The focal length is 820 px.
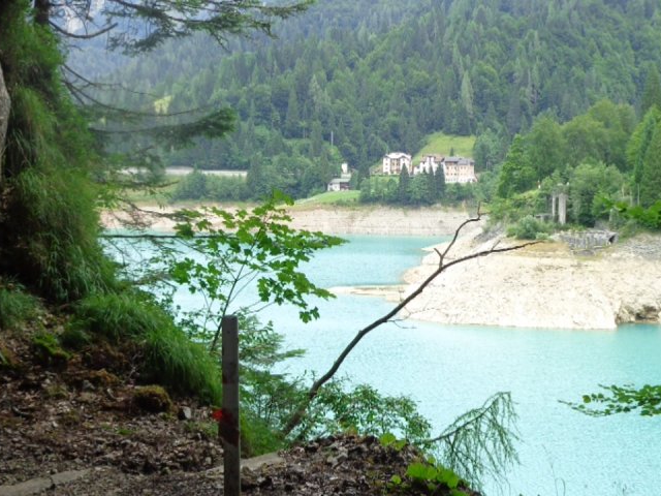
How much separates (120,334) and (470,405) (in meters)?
12.2

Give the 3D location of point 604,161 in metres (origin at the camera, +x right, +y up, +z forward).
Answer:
(17.43, 5.48, 51.04)

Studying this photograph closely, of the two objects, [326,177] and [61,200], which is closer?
[61,200]

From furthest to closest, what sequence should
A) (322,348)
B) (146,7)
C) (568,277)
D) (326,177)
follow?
(326,177), (568,277), (322,348), (146,7)

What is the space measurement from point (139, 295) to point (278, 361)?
1285 mm

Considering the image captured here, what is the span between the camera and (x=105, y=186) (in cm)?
751

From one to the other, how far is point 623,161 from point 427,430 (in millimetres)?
50309

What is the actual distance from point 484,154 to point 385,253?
4013 centimetres

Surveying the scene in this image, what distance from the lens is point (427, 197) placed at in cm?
4398

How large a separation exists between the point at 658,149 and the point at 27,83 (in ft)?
113

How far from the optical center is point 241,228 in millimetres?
5438

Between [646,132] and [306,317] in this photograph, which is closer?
[306,317]

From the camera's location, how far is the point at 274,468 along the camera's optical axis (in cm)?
358

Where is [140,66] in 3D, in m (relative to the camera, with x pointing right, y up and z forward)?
(-18.45, 17.70, 80.71)

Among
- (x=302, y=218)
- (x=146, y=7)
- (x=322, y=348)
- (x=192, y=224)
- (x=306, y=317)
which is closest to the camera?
(x=306, y=317)

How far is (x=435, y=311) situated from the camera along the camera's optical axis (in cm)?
2947

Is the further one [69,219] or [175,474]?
[69,219]

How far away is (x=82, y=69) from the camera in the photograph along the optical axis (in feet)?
166

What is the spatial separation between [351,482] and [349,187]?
2039 inches

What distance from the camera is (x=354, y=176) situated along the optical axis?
194ft

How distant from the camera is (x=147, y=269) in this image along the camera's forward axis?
7.55m

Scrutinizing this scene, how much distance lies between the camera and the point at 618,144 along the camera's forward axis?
52.9 m

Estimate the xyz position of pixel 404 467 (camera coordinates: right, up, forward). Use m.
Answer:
(0.32, -0.95, 3.53)
